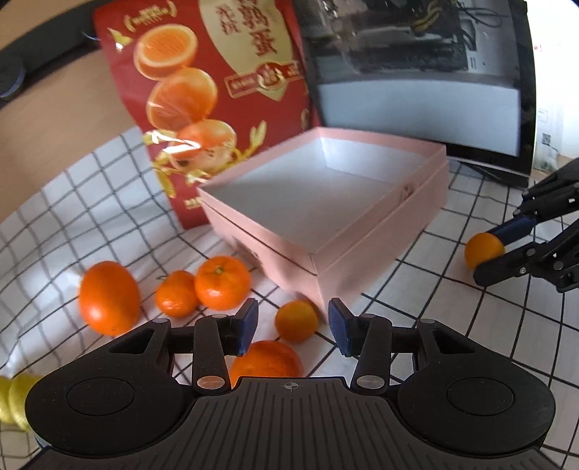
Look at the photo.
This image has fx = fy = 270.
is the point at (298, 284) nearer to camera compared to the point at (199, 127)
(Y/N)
Y.
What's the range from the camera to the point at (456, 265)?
196 millimetres.
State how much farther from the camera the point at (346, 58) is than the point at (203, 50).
127 millimetres.
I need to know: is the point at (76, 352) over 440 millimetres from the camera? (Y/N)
N.
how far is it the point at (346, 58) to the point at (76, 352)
572 millimetres.
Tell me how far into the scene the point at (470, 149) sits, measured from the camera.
268 millimetres.
